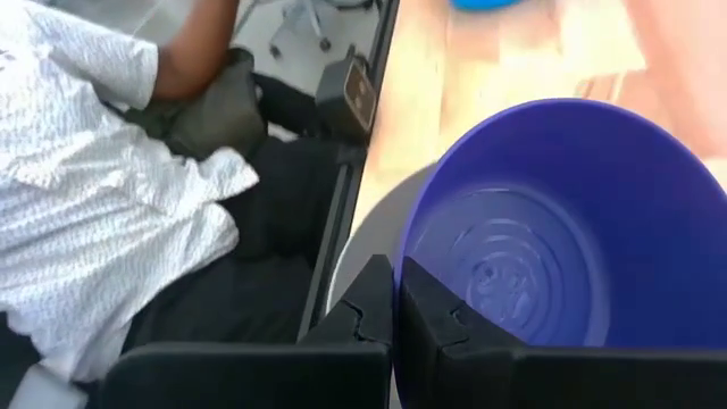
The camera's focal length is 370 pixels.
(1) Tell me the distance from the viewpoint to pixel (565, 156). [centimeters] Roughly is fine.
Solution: The depth is 13 centimeters.
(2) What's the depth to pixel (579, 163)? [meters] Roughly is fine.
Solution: About 0.13 meters.
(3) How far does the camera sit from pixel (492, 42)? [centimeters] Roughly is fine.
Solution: Estimated at 32 centimeters.
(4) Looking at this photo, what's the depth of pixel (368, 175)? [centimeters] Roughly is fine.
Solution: 29 centimeters.
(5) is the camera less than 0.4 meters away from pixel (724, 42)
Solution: Yep
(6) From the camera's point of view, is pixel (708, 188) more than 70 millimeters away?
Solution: Yep
